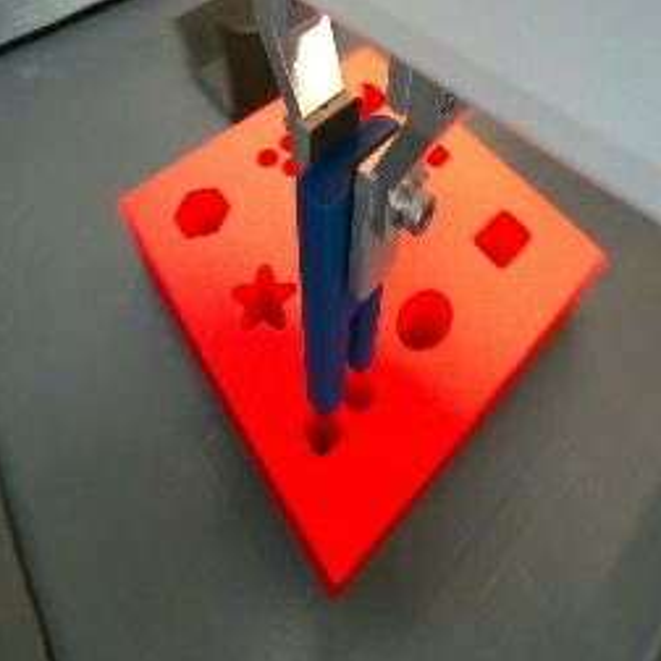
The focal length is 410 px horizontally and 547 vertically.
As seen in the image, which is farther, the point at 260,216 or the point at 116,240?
the point at 116,240

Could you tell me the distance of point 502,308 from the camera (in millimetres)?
245

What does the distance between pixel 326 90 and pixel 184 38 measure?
1.129ft

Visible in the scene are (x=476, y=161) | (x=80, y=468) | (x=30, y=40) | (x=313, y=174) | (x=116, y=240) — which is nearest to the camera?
(x=313, y=174)

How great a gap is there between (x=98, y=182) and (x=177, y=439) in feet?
0.662

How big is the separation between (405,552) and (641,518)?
0.143m

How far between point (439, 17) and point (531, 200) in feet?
0.804

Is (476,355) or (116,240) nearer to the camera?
(476,355)

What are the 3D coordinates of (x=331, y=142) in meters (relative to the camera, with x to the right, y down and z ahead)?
(0.000, -0.045, 0.131)

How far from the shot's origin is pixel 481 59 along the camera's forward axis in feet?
0.222

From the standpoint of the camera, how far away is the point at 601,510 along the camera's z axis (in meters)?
0.248

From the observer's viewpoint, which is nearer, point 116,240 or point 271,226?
point 271,226

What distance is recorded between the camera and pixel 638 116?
2.25 inches

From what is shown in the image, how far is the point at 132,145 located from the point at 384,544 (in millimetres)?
332

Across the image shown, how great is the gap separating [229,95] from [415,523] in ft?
1.090

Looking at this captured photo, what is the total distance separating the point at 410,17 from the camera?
7.4 cm

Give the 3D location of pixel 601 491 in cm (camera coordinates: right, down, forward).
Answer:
(16.6, 7.4, 25.2)

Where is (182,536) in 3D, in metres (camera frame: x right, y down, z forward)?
(-0.085, 0.089, 0.233)

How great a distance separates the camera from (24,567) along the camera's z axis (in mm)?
223

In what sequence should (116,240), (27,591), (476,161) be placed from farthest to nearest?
1. (116,240)
2. (476,161)
3. (27,591)

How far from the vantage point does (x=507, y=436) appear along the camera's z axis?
10.42 inches

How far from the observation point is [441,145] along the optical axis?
0.304m

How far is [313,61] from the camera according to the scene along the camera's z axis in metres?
0.119
